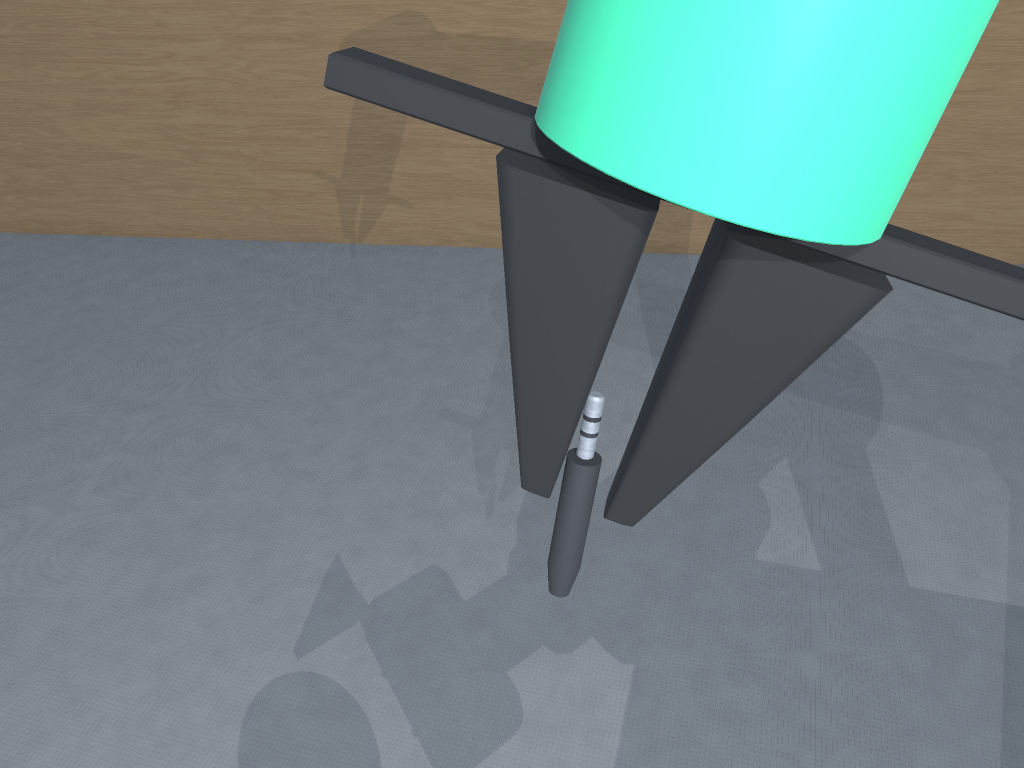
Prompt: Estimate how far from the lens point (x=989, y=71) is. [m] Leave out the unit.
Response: 2.54

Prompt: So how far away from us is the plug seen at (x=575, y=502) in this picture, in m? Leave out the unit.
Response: 0.18

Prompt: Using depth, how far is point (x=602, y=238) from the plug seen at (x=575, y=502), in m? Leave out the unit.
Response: 0.06

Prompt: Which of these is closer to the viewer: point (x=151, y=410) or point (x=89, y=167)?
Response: point (x=151, y=410)

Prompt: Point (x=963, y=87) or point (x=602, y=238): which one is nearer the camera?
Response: point (x=602, y=238)

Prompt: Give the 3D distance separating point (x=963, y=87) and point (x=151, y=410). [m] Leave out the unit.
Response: 2.41

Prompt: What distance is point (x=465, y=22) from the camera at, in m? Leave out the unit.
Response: 2.62

